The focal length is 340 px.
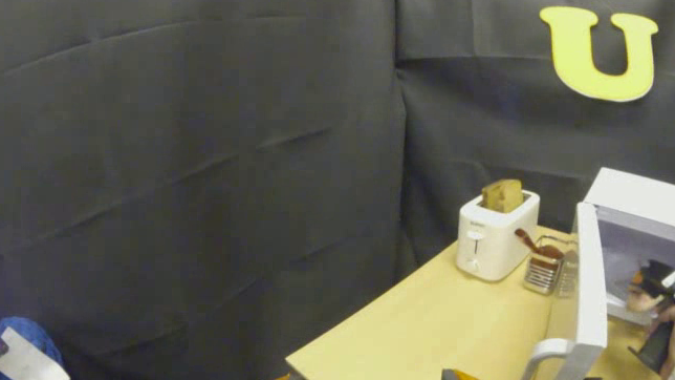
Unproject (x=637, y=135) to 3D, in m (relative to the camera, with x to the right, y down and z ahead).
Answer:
(0.861, -0.228, 0.675)

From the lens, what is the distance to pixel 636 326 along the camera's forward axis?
42.6cm

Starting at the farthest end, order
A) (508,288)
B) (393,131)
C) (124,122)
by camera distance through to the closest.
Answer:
(393,131) → (508,288) → (124,122)

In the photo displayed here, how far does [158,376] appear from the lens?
0.66 metres

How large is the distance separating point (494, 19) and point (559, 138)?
47.7 cm

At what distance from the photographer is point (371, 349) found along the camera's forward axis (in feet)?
1.79

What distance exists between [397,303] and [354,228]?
0.41 metres

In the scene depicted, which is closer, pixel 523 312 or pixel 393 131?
pixel 523 312

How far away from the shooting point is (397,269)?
1.23m

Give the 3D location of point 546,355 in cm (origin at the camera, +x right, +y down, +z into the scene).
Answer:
(21.1, 18.5, 25.0)

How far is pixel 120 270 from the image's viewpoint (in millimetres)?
601

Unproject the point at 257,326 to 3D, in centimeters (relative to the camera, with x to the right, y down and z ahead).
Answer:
(-23.8, 43.1, 85.8)

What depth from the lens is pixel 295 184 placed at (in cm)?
88.2

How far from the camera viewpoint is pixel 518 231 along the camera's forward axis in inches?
22.68

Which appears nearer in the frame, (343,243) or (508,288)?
(508,288)

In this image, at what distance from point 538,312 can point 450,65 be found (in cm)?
87.0

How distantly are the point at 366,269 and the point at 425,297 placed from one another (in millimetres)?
447

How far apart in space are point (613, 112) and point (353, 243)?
95.0 centimetres

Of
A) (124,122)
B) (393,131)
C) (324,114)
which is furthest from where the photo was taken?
(393,131)

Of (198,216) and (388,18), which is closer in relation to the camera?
(198,216)

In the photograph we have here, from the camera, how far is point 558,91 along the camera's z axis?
806 millimetres

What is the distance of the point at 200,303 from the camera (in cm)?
74.1

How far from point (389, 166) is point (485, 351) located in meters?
0.74
